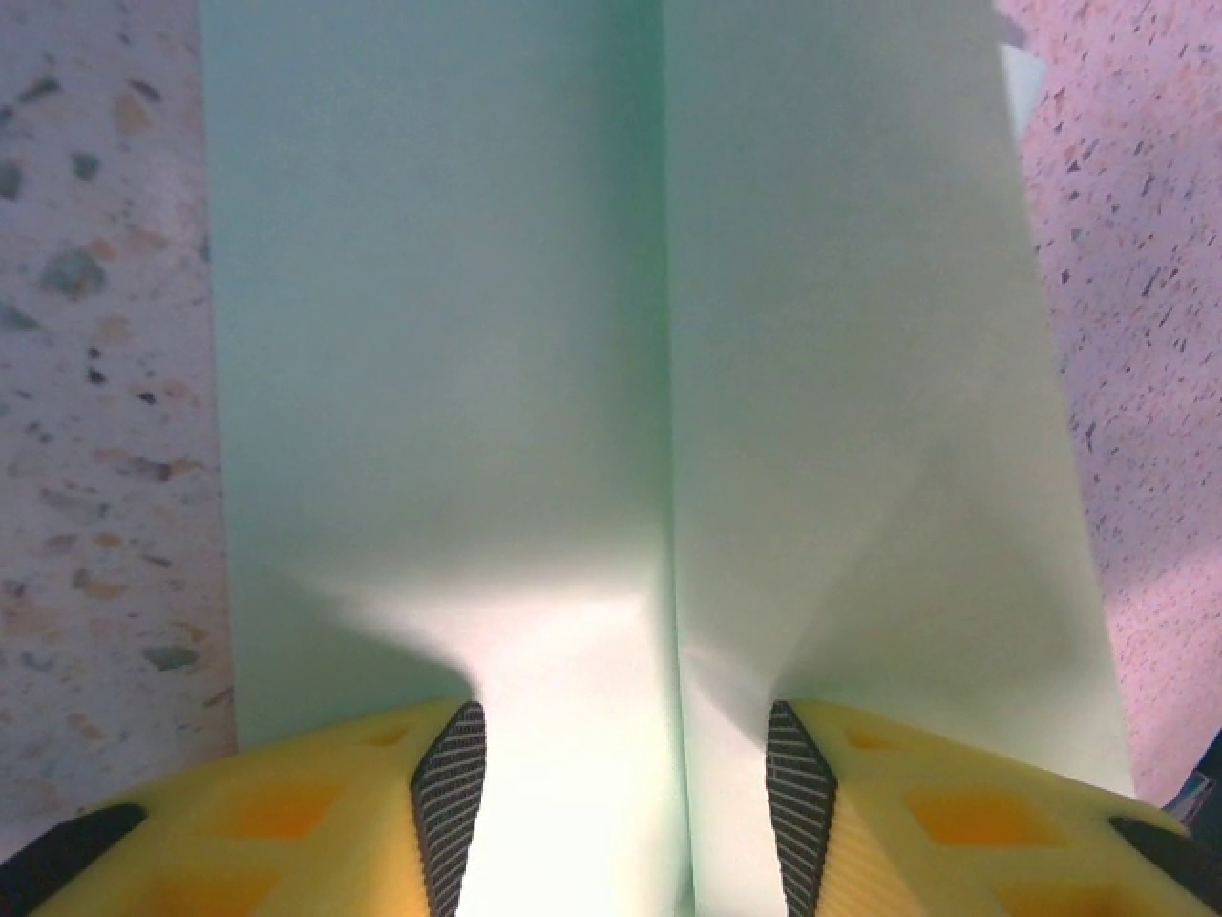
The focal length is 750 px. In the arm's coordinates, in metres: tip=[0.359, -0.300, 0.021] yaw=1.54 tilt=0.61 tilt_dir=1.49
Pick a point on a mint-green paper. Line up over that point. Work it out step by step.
Mint-green paper: pixel (442, 344)
Spot straight below the gripper: (583, 687)
Gap right in the picture ≈ -0.013 m
Gap up in the picture ≈ 0.051 m
Picture right, in the arm's axes = (cos(yaw), sin(yaw)) = (cos(1.54), sin(1.54)) = (0.031, 1.000)
Picture up, in the arm's axes = (-sin(yaw), cos(yaw)) = (-1.000, 0.031)
Move = gap right × picture right + gap up × picture up = -0.013 × (0.031, 1.000) + 0.051 × (-1.000, 0.031) = (-0.051, -0.011) m
Goal = tip + move = (0.359, -0.300) + (-0.051, -0.011) = (0.308, -0.311) m
Length of the move = √((-0.051)² + (-0.011)²) = 0.052 m
Lined up before moving (within 0.02 m)? 0.052 ≥ 0.02, so no
